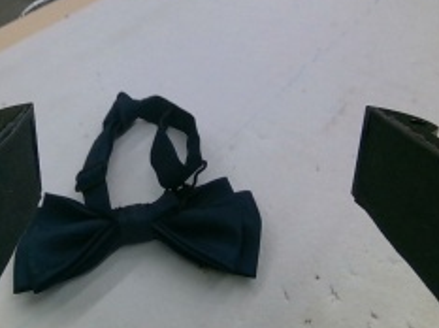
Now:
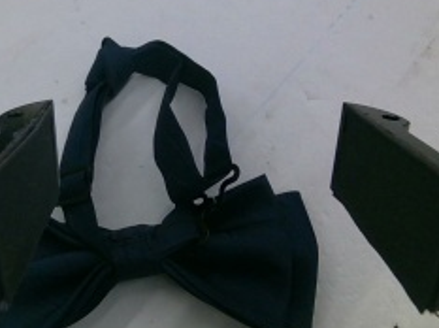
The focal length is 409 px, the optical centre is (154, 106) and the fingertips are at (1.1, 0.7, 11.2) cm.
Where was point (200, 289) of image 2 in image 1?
[179, 239]
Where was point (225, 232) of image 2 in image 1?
[198, 208]
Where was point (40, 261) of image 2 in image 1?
[63, 226]
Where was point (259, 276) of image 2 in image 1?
[219, 234]
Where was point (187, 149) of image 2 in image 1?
[174, 153]
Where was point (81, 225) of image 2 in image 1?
[97, 202]
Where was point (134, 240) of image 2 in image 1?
[135, 209]
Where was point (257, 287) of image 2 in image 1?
[218, 241]
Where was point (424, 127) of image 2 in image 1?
[340, 156]
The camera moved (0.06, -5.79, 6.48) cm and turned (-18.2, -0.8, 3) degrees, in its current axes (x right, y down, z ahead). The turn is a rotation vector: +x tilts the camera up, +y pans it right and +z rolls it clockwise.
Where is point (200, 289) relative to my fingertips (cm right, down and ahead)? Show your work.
In image 1: (179, 239)
Lens distortion: small
Corrected for the turn = (179, 239) rotated by (18.2, 0.8, -3) degrees = (187, 103)
Disparity in y = 103 - 289 = -186 px
Pixels from centre = 103 - 106 = -3 px
Depth = (focal length * move down - pixels from centre * move ahead) / disparity = (409 * (-5.79) - (-3) * 6.48) / (-186) = (-2368.11 - (-19.44)) / (-186) = -2348.67 / (-186) = 12.6 cm
Right of the camera = (x - centre x) * depth / focal length = (200 - 154) * 12.6 / 409 = 1.4 cm
Down from the camera = (y - centre y) * depth / focal length = (289 - 106) * 12.6 / 409 = 5.6 cm
Offset = (right, down, depth) - fingertips = (1.4, 5.6, 12.6) - (1.1, 0.7, 11.2) = (0.3, 4.9, 1.4) cm
Would the fingertips close on that exact spot? no
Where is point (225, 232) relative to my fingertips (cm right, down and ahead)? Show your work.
In image 1: (198, 208)
Lens distortion: small
Corrected for the turn = (198, 208) rotated by (18.2, 0.8, -3) degrees = (204, 74)
Disparity in y = 74 - 232 = -158 px
Pixels from centre = 74 - 106 = -32 px
Depth = (focal length * move down - pixels from centre * move ahead) / disparity = (409 * (-5.79) - (-32) * 6.48) / (-158) = (-2368.11 - (-207.36)) / (-158) = -2160.75 / (-158) = 13.7 cm
Right of the camera = (x - centre x) * depth / focal length = (225 - 154) * 13.7 / 409 = 2.4 cm
Down from the camera = (y - centre y) * depth / focal length = (232 - 106) * 13.7 / 409 = 4.2 cm
Offset = (right, down, depth) - fingertips = (2.4, 4.2, 13.7) - (1.1, 0.7, 11.2) = (1.3, 3.5, 2.5) cm
Would the fingertips close on that exact spot? no
